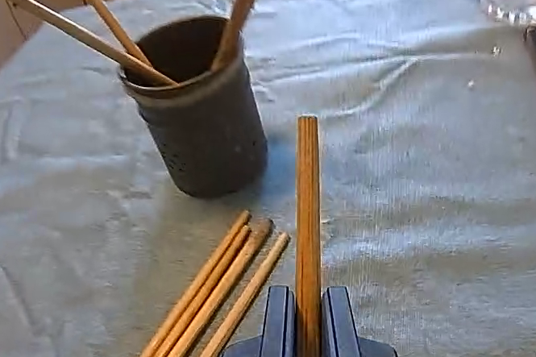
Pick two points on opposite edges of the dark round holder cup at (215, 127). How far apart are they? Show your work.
True size ≈ 12.3 cm
Endpoints: (162, 26), (246, 185)
Size in pixels = sqrt((246 - 162)^2 + (185 - 26)^2) = 180 px
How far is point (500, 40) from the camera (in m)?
0.413
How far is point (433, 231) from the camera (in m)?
0.288
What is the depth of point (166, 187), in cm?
35.4
